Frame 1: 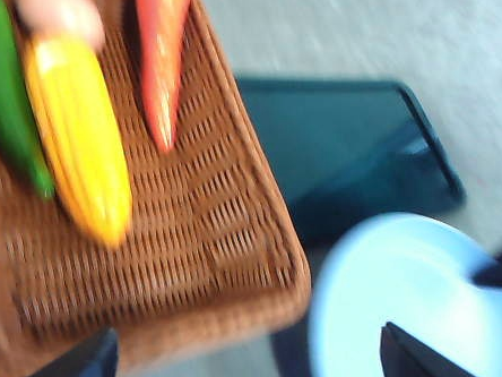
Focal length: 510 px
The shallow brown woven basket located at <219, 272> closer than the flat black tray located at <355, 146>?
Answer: Yes.
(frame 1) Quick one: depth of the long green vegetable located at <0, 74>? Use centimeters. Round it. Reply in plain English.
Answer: Along the camera's viewing axis, the long green vegetable located at <0, 74> is 32 cm out.
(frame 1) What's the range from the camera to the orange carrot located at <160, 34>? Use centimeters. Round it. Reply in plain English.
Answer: From the lens, the orange carrot located at <160, 34> is about 38 cm away.
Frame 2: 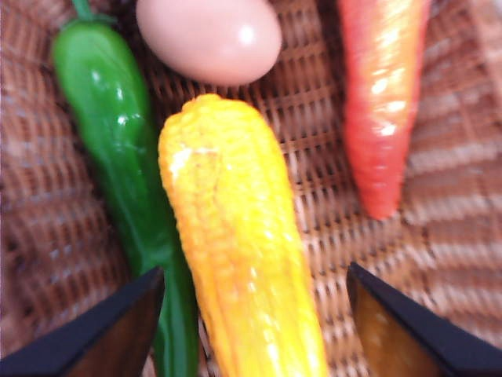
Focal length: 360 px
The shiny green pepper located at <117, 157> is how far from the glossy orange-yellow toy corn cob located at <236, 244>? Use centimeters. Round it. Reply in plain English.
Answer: The glossy orange-yellow toy corn cob located at <236, 244> and the shiny green pepper located at <117, 157> are 6 cm apart.
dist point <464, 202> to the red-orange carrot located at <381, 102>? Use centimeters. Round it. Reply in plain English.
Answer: The segment joining point <464, 202> and the red-orange carrot located at <381, 102> has a length of 6 cm.
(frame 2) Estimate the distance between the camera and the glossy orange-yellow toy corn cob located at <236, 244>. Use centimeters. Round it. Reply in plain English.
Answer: Relative to the camera, the glossy orange-yellow toy corn cob located at <236, 244> sits at a depth of 13 cm.
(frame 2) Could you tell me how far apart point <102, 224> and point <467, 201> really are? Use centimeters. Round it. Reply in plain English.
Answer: The actual distance between point <102, 224> and point <467, 201> is close to 15 cm.
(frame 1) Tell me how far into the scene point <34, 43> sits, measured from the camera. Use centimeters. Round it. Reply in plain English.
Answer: The z-distance from the camera to point <34, 43> is 34 cm.
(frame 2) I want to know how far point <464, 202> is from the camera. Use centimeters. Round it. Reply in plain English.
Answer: The photo places point <464, 202> at a depth of 15 cm.
